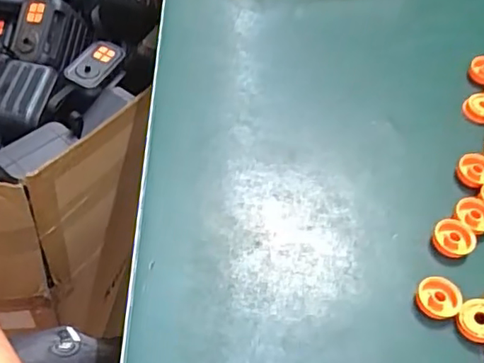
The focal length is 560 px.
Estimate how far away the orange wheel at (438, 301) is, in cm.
34.8
